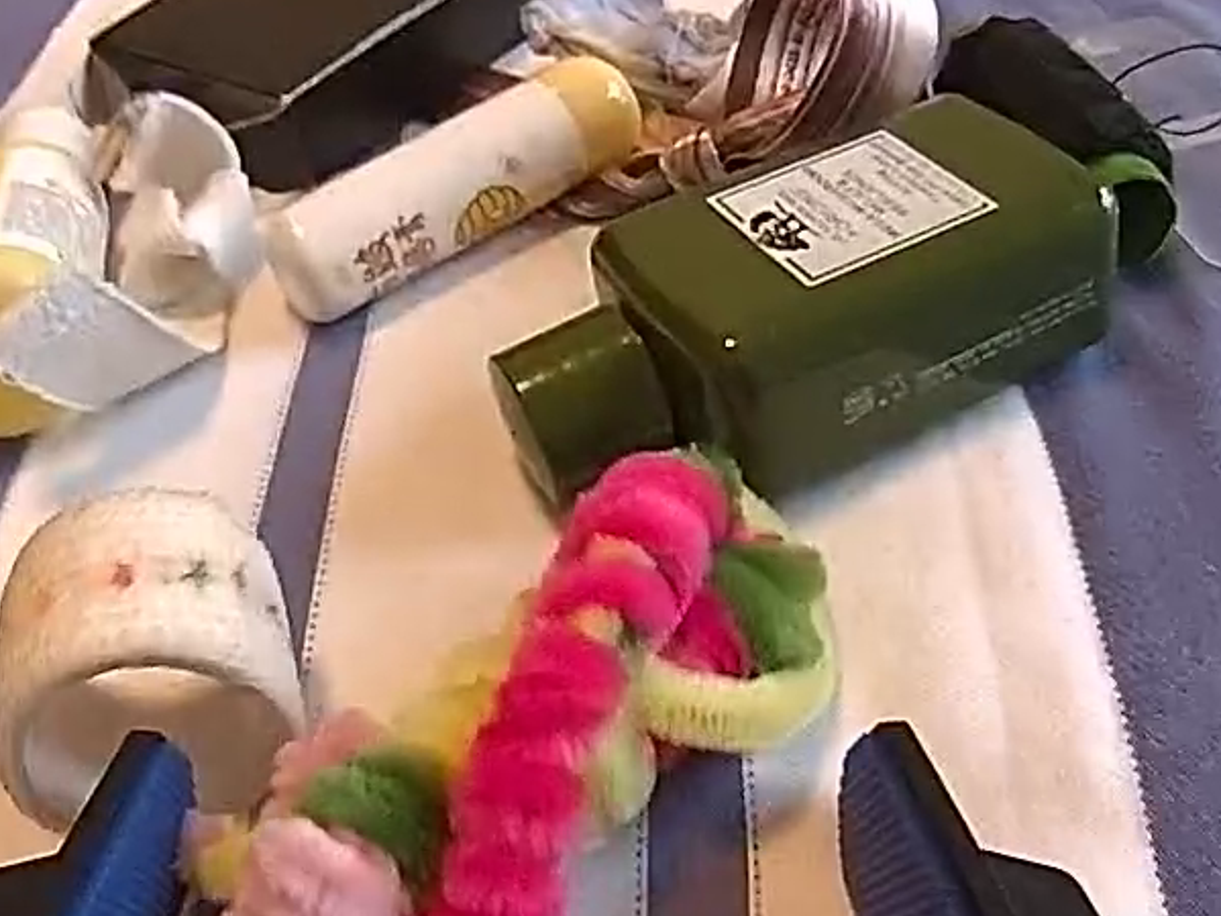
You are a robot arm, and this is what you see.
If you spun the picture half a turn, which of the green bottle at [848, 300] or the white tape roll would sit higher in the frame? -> the white tape roll
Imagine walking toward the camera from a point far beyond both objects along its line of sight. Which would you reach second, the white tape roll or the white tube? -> the white tape roll
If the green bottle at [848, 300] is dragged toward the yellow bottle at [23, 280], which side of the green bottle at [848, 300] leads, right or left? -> left
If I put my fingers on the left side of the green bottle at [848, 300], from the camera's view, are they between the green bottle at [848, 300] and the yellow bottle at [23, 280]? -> yes
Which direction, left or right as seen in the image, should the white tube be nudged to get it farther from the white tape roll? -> right
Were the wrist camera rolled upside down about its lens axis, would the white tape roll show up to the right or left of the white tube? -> right
